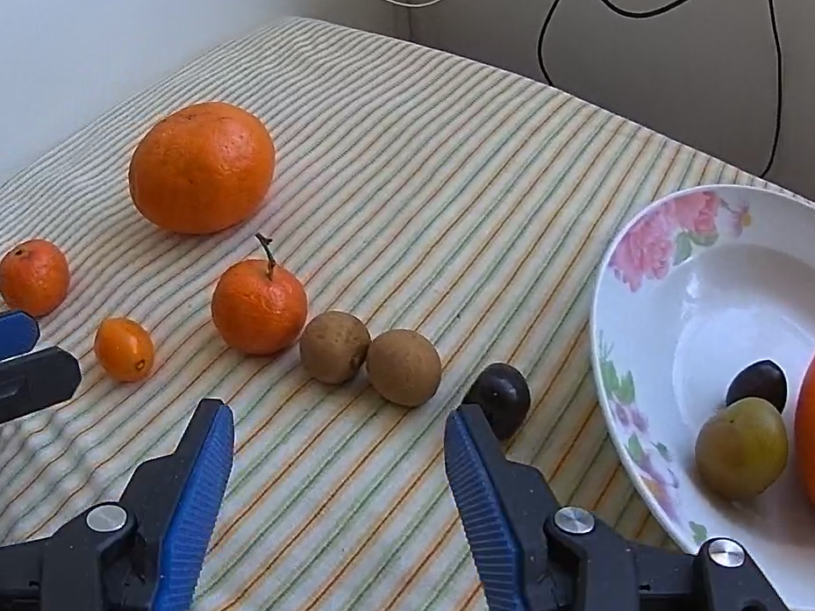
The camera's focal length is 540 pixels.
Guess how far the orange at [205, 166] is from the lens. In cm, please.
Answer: 23.3 centimetres
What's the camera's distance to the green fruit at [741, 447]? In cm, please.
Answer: 12.1 centimetres
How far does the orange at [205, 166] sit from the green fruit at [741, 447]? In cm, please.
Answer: 23.3 centimetres
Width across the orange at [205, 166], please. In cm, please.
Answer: 7.0 centimetres
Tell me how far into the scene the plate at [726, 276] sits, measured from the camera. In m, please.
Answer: 0.182 metres
